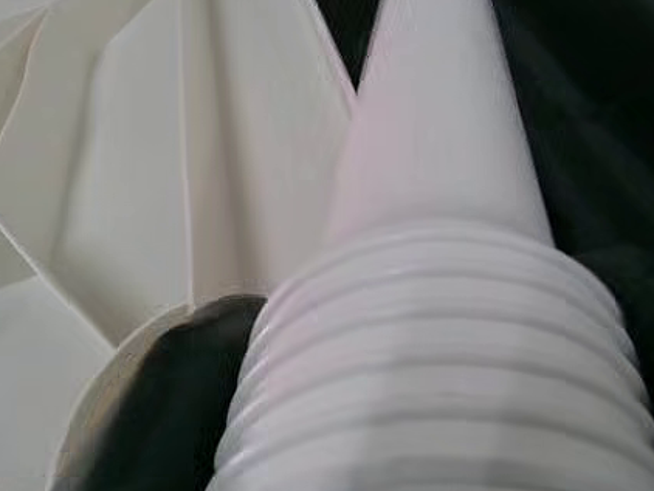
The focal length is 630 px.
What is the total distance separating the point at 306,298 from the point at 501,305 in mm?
20

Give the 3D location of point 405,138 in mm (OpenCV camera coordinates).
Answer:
(12, -17, 97)

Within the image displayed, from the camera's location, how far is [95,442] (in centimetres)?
6.3

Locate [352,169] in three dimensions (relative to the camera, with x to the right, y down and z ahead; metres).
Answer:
(0.004, -0.012, 0.099)

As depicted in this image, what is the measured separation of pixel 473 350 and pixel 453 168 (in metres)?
0.040

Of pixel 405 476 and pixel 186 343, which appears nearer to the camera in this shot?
pixel 405 476

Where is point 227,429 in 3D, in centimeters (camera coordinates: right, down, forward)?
(-1.0, 1.8, 6.3)

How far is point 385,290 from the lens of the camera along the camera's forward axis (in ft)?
0.205

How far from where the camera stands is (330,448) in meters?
0.055

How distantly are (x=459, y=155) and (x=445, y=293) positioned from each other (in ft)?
0.126

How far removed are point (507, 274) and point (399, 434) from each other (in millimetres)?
20

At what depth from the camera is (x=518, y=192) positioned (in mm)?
90

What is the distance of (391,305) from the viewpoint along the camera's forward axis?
0.061 metres

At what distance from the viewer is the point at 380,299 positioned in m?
0.062

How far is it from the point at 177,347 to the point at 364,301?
0.078ft

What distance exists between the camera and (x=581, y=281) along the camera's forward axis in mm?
68

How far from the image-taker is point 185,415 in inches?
2.55

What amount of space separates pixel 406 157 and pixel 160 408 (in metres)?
0.050

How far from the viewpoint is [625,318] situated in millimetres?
69
